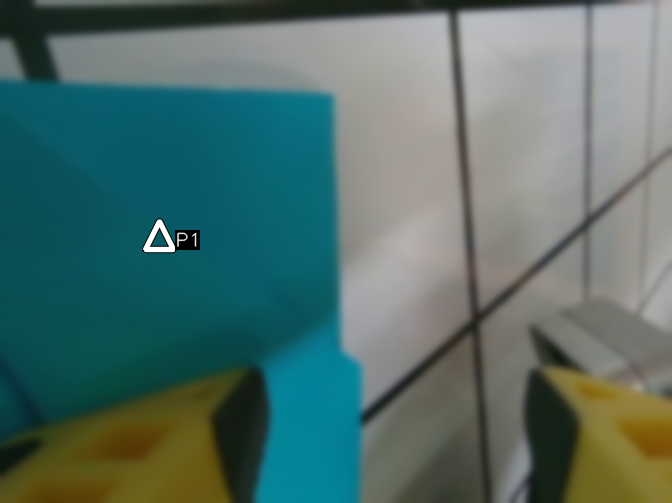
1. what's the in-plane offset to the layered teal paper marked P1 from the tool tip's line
You'd go 3.9 cm to the left and 3.4 cm up.
